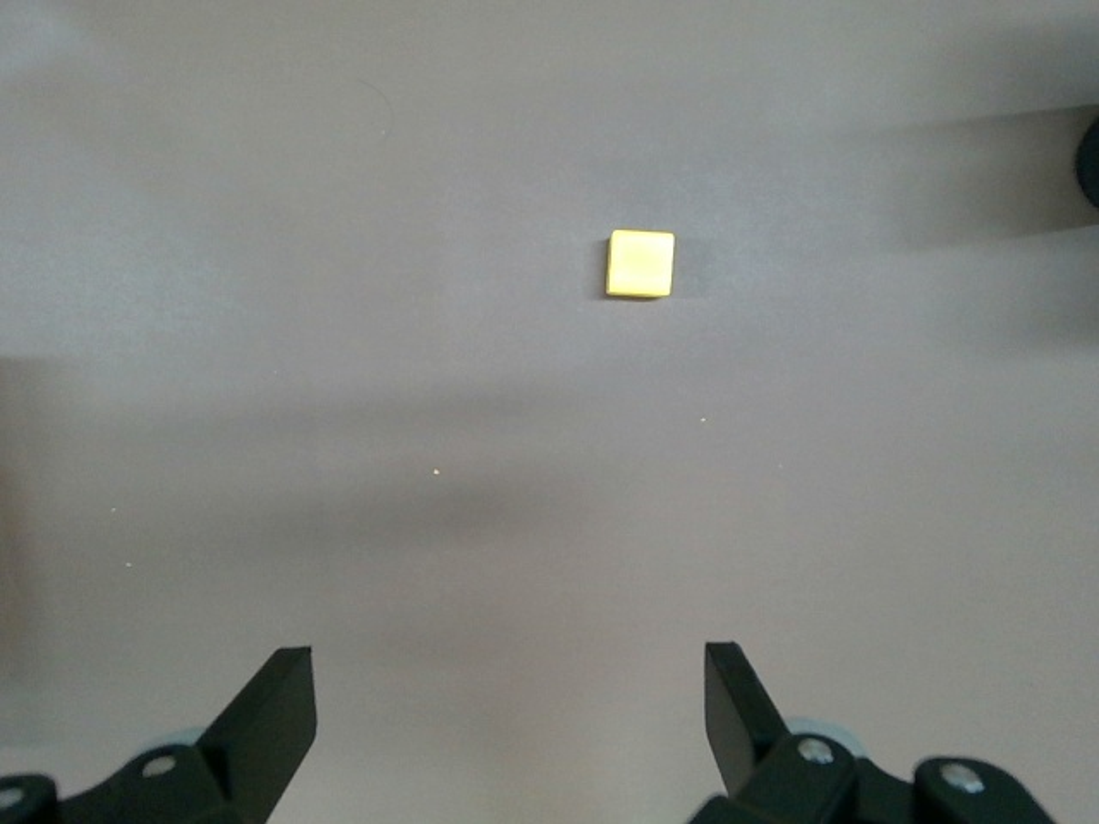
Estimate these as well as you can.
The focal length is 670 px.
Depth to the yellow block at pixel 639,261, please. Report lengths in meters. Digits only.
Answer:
0.53
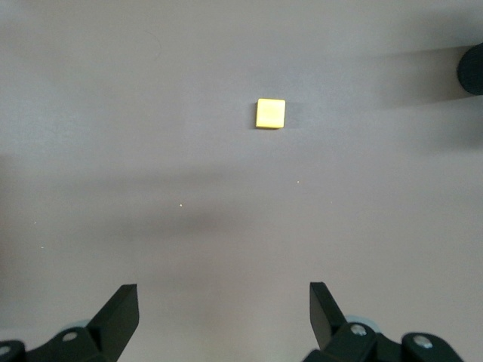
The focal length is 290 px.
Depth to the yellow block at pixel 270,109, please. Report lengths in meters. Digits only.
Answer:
0.53
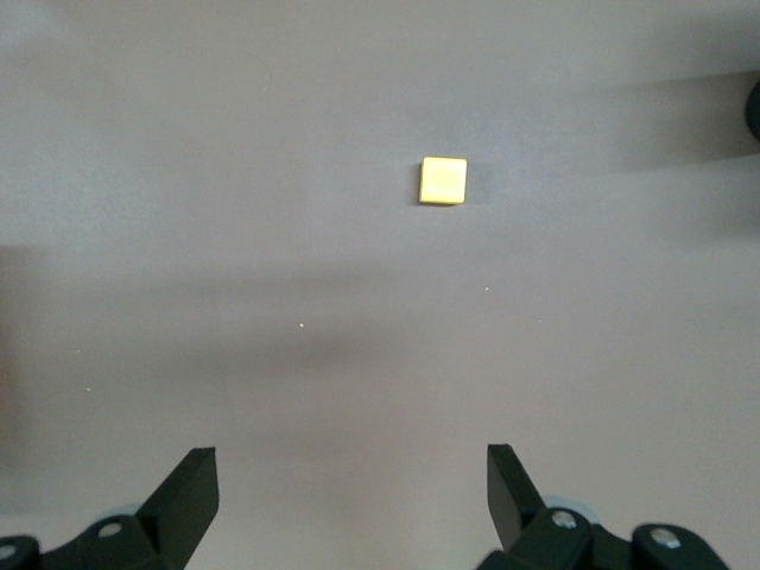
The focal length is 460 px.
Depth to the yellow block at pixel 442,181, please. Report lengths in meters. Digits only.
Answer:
0.53
